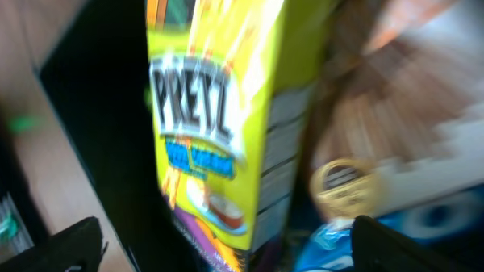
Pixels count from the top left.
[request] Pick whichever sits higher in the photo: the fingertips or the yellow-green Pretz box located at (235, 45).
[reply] The yellow-green Pretz box located at (235, 45).
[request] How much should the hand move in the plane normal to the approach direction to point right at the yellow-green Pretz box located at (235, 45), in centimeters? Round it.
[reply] Right by 0 cm / up by 6 cm.
